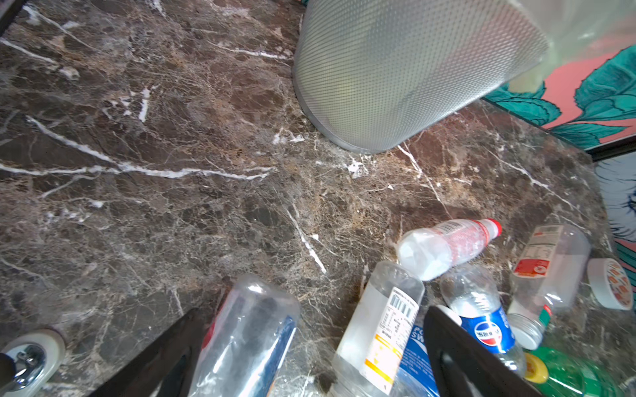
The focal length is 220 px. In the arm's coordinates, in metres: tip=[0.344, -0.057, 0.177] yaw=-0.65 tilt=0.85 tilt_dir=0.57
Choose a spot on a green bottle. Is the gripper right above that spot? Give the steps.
Green bottle: pixel (561, 375)
Spot straight below the gripper: (255, 290)
Error right in the picture: about 0.403 m
Error up in the picture: about -0.111 m
Picture right, in the arm's axes = (cos(yaw), sin(yaw)) = (cos(-0.65), sin(-0.65)) = (0.796, -0.605)
Picture up, in the arm's axes = (-sin(yaw), cos(yaw)) = (0.605, 0.796)
Move = error right * picture right + error up * picture up = 0.403 * (0.796, -0.605) + (-0.111) * (0.605, 0.796) = (0.254, -0.332) m
New position = tip + move = (0.344, -0.057) + (0.254, -0.332) = (0.598, -0.389) m
Length of the move = sqrt(0.254^2 + (-0.332)^2) = 0.418 m
Lined up (within 0.02 m)? 0.418 >= 0.02, so no
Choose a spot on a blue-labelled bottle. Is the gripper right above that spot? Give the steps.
Blue-labelled bottle: pixel (467, 284)
Spot straight below the gripper: (255, 290)
Error right in the picture: about 0.256 m
Error up in the picture: about 0.000 m
Picture right, in the arm's axes = (cos(yaw), sin(yaw)) = (cos(-0.65), sin(-0.65)) = (0.796, -0.605)
Picture up, in the arm's axes = (-sin(yaw), cos(yaw)) = (0.605, 0.796)
Move = error right * picture right + error up * picture up = 0.256 * (0.796, -0.605) + 0.000 * (0.605, 0.796) = (0.204, -0.155) m
New position = tip + move = (0.344, -0.057) + (0.204, -0.155) = (0.548, -0.212) m
Length of the move = sqrt(0.204^2 + (-0.155)^2) = 0.256 m
Lined up (within 0.02 m)? 0.256 >= 0.02, so no
